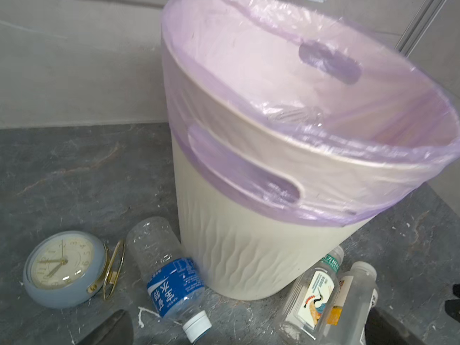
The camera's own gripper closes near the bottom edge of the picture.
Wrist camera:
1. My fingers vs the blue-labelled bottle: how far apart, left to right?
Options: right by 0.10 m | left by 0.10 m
left by 0.10 m
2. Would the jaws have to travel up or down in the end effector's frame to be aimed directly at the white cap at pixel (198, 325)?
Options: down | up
down
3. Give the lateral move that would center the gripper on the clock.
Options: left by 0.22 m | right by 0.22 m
left by 0.22 m
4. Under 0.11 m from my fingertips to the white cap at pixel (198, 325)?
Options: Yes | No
No
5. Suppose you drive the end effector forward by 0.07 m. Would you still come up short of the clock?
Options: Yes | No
Yes
